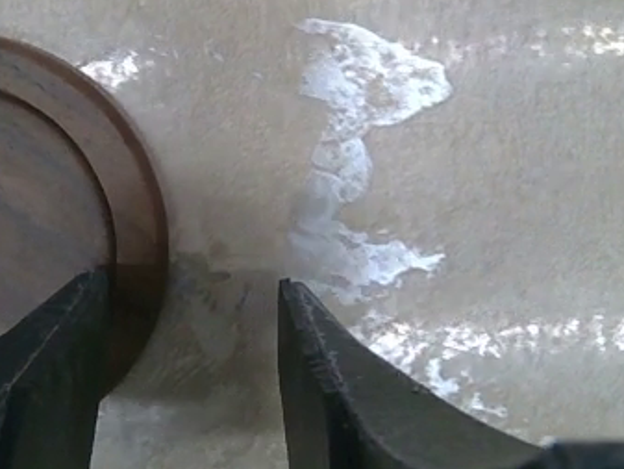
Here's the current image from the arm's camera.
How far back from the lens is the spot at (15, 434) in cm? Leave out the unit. 7.7
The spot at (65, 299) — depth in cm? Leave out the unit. 12.2
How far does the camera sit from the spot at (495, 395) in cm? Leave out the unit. 16.7
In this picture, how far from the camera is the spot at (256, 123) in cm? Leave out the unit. 15.1
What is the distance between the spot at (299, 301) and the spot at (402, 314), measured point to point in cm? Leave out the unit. 4.1
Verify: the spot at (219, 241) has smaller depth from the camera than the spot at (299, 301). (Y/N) N
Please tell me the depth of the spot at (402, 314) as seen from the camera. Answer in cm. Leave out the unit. 16.2
